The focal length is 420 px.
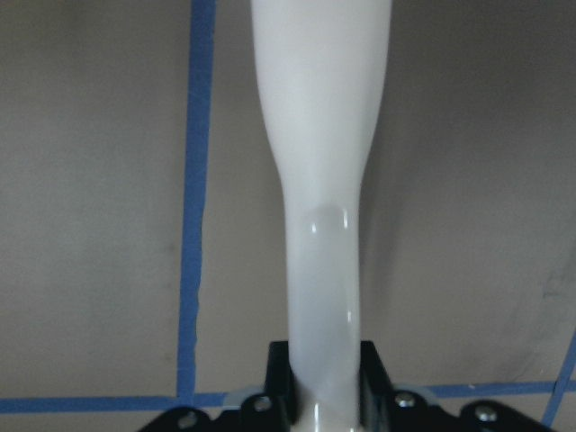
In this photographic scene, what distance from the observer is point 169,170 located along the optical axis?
19.1 centimetres

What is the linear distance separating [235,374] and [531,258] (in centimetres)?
18.1

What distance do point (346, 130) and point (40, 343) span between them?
188 mm

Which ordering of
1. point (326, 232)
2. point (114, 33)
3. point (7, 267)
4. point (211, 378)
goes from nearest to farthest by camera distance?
point (326, 232)
point (114, 33)
point (7, 267)
point (211, 378)

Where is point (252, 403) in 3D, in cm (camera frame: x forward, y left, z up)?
(11.3, 1.0, -5.0)

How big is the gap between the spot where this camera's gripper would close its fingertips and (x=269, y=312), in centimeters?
6.8

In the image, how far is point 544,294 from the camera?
24.9 cm

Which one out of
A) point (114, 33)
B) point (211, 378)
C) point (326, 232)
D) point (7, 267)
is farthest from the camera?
point (211, 378)

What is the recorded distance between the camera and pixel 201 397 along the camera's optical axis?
9.26 inches

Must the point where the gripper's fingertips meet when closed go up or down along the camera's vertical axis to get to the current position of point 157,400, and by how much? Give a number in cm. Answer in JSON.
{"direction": "down", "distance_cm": 4.4}

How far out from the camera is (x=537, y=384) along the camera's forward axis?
0.899ft

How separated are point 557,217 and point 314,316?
0.178 m

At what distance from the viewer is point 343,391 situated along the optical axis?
131 mm

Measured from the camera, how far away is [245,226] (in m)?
0.205

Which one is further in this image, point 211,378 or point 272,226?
point 211,378

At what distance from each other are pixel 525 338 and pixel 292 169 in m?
0.215

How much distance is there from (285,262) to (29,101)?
135 mm

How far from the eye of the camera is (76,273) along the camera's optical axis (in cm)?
20.0

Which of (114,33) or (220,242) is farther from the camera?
(220,242)

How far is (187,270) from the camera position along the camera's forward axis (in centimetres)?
20.9

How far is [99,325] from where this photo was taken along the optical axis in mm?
211

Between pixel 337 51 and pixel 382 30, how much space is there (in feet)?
0.057

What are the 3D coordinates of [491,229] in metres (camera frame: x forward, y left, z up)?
(0.228, -0.111, -0.006)

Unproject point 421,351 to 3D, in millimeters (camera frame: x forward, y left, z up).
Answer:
(249, -79, -80)

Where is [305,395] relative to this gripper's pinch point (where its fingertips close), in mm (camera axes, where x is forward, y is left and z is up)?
(-28, 7, 1)

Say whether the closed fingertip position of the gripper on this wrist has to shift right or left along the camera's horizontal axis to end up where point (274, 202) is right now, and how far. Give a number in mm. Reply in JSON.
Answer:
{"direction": "left", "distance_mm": 20}

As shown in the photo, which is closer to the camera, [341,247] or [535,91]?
[341,247]
